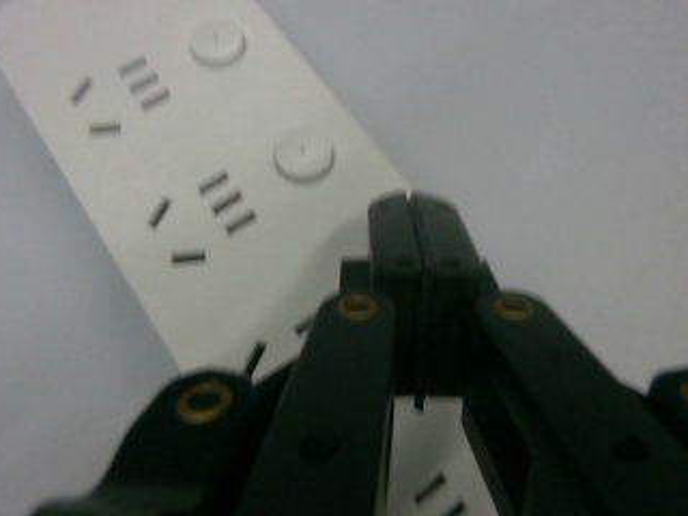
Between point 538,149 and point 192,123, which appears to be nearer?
point 192,123

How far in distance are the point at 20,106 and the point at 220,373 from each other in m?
0.14

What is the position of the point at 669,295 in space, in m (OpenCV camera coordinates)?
(0.098, 0.011, 0.133)

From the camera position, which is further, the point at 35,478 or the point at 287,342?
the point at 35,478

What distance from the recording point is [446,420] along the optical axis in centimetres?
8.4

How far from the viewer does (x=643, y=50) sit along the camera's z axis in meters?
0.16

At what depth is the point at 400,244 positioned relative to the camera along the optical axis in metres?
0.09

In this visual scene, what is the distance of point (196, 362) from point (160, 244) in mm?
29

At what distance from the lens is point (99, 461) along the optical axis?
0.402 feet

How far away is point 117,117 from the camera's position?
0.12 m

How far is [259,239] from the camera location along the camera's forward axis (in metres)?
0.11

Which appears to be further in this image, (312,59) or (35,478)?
(312,59)

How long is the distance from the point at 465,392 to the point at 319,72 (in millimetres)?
123

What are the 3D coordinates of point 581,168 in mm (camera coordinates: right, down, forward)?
(78, -29, 148)

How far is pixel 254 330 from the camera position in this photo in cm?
10.2

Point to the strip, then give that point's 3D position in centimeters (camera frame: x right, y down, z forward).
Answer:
(166,183), at (-4.2, -1.8, 11.4)

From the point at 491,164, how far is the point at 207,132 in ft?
0.29

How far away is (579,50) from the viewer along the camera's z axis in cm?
16.4
